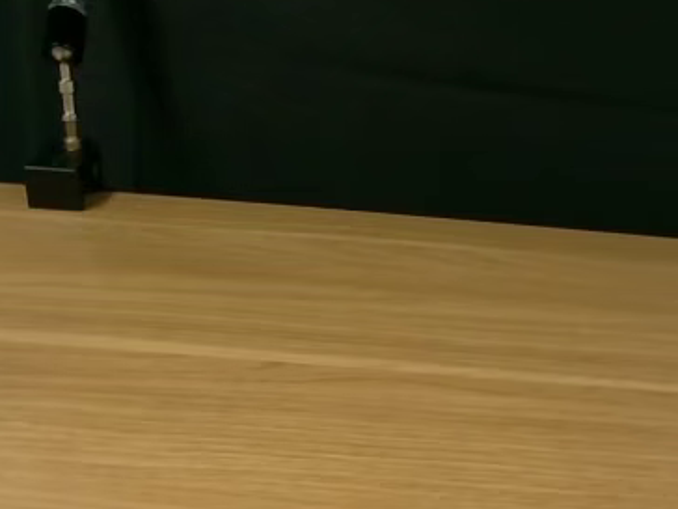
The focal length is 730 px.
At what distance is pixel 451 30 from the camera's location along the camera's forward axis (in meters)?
0.66

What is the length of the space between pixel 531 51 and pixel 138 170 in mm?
388

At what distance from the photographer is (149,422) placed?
13.88 inches

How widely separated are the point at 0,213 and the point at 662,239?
0.54m

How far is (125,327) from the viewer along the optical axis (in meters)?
0.43

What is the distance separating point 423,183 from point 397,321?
27.7 cm

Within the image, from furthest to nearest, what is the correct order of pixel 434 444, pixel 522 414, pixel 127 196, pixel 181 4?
1. pixel 181 4
2. pixel 127 196
3. pixel 522 414
4. pixel 434 444

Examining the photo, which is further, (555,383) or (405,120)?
(405,120)

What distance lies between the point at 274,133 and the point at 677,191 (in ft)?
1.25

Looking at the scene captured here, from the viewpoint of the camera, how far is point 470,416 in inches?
14.91

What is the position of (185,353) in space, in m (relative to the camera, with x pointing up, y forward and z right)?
(-0.057, 0.410, -0.088)

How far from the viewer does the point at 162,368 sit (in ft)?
1.30

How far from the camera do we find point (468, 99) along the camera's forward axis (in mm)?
681

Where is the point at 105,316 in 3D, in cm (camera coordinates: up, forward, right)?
(-3.8, 43.9, -14.4)

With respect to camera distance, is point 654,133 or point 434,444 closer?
point 434,444

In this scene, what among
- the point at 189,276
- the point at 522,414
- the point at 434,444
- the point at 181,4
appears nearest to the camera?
the point at 434,444

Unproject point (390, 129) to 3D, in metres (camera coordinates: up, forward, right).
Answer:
(0.115, 0.698, 0.047)

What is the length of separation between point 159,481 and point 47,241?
27.2 cm

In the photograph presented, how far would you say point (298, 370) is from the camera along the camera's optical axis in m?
0.41

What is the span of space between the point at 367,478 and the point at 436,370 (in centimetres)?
10.4

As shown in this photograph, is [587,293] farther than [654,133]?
No

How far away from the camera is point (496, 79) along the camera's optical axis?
2.204ft

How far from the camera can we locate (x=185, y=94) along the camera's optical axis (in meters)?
0.70
